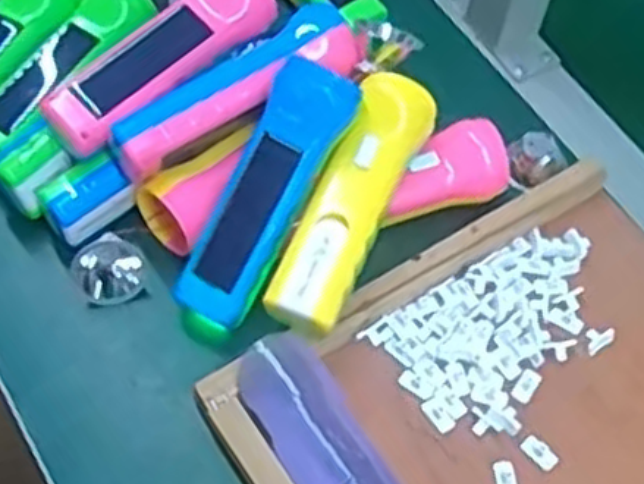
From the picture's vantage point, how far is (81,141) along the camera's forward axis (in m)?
0.56

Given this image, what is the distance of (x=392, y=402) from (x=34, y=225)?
255 millimetres

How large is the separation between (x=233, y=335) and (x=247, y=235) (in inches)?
2.52

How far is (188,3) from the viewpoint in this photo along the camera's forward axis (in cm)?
60.0

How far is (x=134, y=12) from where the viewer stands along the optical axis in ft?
2.13

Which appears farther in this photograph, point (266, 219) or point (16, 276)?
point (16, 276)

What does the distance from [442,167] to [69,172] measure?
0.22m

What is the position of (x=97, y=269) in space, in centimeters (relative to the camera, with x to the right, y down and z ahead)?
(-13.3, 1.6, 56.8)

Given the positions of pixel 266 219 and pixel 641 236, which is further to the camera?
pixel 641 236

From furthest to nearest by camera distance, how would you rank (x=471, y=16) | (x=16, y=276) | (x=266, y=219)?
(x=471, y=16) → (x=16, y=276) → (x=266, y=219)

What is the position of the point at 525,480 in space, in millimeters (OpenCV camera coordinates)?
(111, 130, 524)

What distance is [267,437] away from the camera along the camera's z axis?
0.51 meters

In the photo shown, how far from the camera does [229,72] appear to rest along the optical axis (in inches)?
22.42

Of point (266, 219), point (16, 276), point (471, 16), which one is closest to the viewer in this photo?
point (266, 219)

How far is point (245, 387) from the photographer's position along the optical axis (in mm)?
527

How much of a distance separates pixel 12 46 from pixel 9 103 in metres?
0.04

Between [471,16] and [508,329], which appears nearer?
[508,329]

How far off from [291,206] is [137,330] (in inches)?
4.74

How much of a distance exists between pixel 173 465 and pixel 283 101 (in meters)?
0.21

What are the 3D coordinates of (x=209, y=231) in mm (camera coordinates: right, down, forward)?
(-65, -6, 556)

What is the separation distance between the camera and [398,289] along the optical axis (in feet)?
1.87

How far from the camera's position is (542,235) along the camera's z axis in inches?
23.86

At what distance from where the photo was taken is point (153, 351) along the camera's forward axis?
0.56 m
